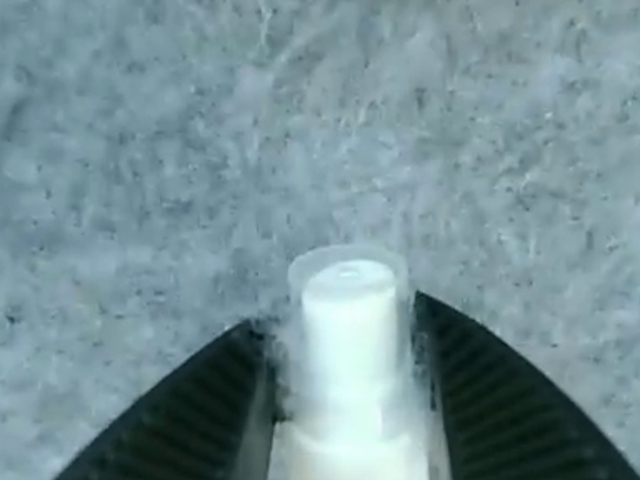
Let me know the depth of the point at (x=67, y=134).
About 14 centimeters.

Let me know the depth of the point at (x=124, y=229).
About 14 centimeters.

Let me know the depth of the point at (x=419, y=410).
About 12 centimeters.

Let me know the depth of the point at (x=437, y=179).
About 14 centimeters.

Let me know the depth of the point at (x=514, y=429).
About 10 centimeters.

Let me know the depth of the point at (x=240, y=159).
About 14 centimeters.

